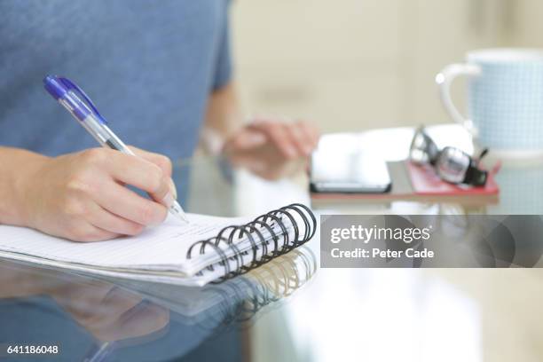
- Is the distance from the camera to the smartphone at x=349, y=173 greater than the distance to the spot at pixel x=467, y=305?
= Yes
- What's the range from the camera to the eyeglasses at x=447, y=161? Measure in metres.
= 0.988
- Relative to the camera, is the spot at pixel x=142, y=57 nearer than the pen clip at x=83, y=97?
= No
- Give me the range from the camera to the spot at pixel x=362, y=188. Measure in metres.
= 0.982
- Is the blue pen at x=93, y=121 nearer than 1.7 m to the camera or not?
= Yes
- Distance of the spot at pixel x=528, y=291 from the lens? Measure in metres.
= 0.784
